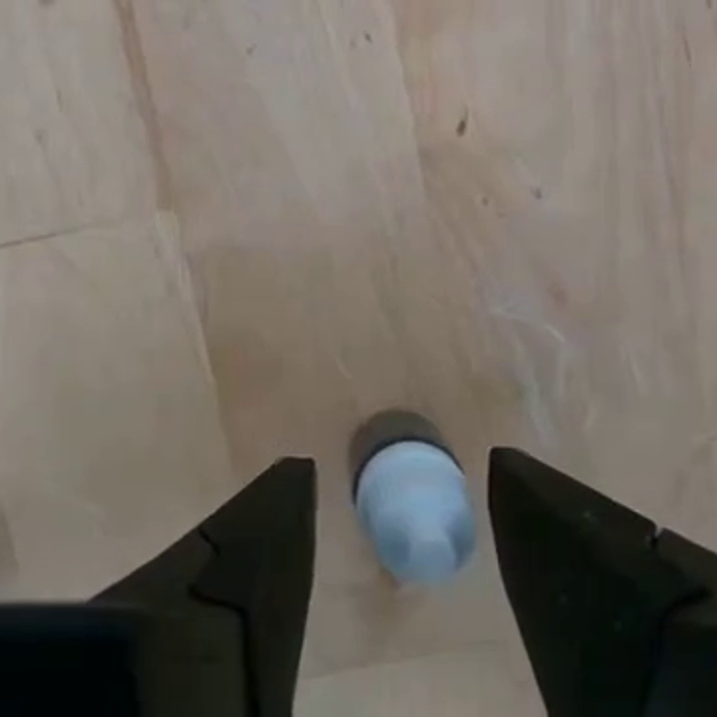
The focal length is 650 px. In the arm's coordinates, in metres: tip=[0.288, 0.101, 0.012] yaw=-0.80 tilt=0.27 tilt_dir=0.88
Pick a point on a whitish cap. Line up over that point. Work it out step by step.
Whitish cap: at (413, 506)
Going straight down, the gripper lands at: (402, 471)
Offset right in the image: about 0.000 m
Offset up in the image: about 0.000 m
Image right, in the arm's axes = (cos(yaw), sin(yaw)) = (cos(-0.80), sin(-0.80)) = (0.697, -0.717)
Image up, in the arm's axes = (-sin(yaw), cos(yaw)) = (0.717, 0.697)
Move = offset right * image right + offset up * image up = 0.000 * (0.697, -0.717) + 0.000 * (0.717, 0.697) = (0.000, 0.000) m
Goal = tip + move = (0.288, 0.101) + (0.000, 0.000) = (0.288, 0.101) m
Length of the move = sqrt(0.000^2 + 0.000^2) = 0.000 m
Lined up before moving (within 0.02 m)? 0.000 < 0.02, so yes
